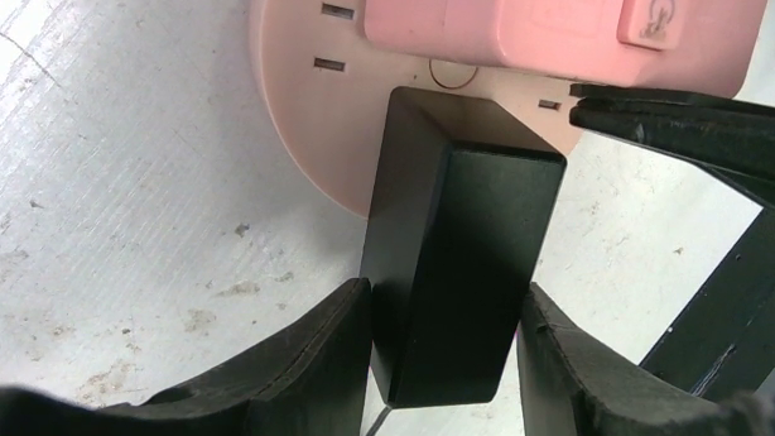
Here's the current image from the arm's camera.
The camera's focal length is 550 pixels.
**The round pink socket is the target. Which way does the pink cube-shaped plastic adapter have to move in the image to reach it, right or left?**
Left.

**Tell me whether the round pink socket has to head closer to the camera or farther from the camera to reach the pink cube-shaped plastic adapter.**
Closer.

